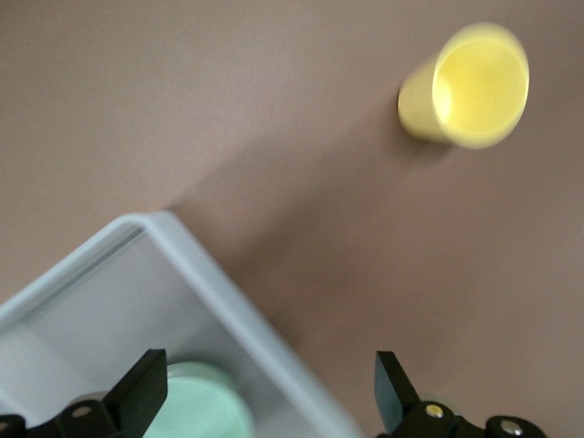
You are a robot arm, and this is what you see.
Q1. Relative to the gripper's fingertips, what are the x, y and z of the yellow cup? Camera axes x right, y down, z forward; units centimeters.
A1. [15.7, -17.4, 12.7]

